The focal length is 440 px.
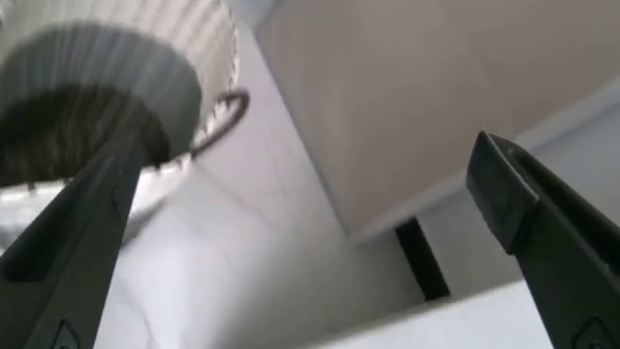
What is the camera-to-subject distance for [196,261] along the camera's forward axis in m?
1.00

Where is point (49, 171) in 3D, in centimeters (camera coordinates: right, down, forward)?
(-53.5, -0.6, 85.6)

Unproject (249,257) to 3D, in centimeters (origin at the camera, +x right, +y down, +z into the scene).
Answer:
(-15.0, 20.5, 108.2)

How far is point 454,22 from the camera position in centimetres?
105.5

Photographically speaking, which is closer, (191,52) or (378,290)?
(191,52)

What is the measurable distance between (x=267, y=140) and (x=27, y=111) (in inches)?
25.54

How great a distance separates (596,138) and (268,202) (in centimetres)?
75.4

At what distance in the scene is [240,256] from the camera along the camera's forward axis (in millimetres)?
1068

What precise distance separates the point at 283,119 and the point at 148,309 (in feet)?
2.32

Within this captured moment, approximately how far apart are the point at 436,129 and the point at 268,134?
1.570 feet

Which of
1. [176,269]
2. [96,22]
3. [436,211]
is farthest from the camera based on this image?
[436,211]

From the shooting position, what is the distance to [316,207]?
128.3cm

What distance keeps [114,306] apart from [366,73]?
0.86 metres

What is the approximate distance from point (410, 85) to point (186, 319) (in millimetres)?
780

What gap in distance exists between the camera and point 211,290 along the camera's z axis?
3.244 ft

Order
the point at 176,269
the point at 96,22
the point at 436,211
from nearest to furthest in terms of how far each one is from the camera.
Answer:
the point at 96,22
the point at 176,269
the point at 436,211

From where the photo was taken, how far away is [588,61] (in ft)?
2.91

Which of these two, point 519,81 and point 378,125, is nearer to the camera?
point 519,81

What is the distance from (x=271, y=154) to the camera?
4.169 ft

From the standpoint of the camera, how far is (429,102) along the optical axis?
1.11 metres

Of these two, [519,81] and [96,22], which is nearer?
[96,22]

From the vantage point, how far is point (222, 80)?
726 millimetres

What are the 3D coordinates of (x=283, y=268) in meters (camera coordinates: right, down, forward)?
(-0.070, 0.240, 1.129)
